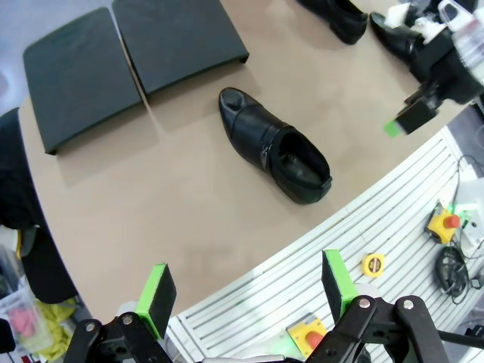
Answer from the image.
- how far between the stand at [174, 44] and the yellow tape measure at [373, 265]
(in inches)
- Straight line: 26.8 in.
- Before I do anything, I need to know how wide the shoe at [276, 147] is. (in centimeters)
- 9.6 cm, roughly.
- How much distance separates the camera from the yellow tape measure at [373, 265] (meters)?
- It's about 0.625 m away.
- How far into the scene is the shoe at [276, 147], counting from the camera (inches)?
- 17.5 in from the camera.
